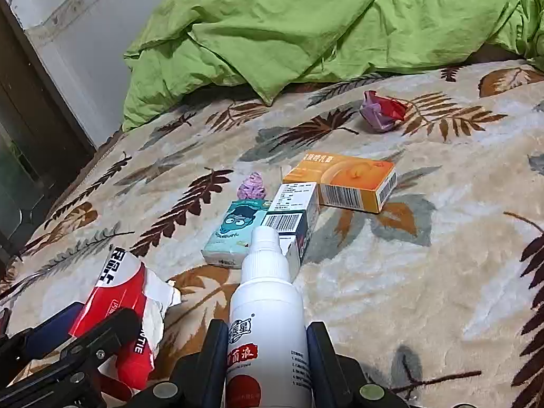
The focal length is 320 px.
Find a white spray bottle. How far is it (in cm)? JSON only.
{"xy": [268, 380], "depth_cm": 9.4}
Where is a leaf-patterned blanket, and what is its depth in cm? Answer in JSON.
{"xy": [520, 278], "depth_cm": 16.3}
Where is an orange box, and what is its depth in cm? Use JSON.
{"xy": [356, 183], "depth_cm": 26.6}
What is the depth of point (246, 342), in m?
0.104
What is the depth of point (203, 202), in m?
0.378
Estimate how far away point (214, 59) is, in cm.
53.3
